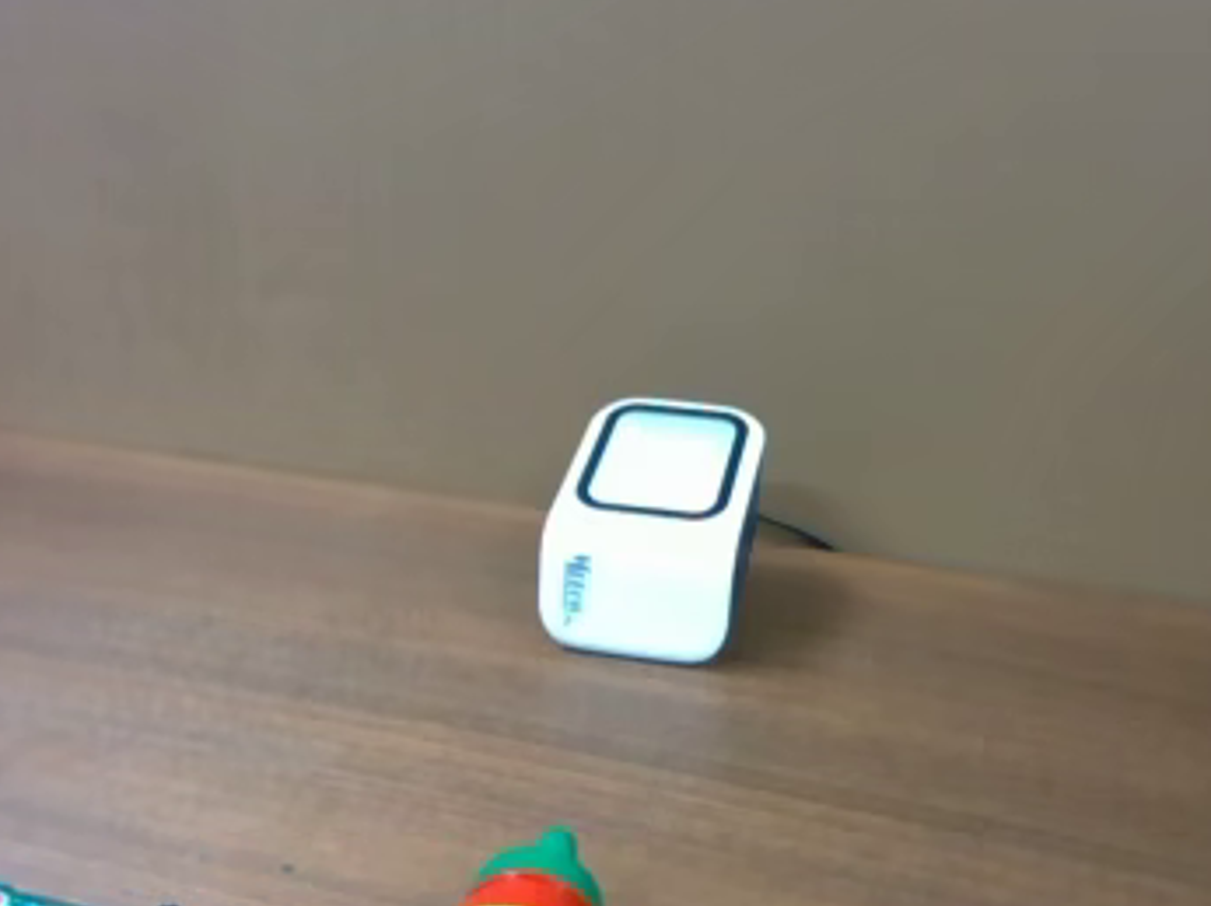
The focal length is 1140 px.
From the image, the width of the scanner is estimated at 0.094 meters.
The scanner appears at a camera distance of 0.507 meters.
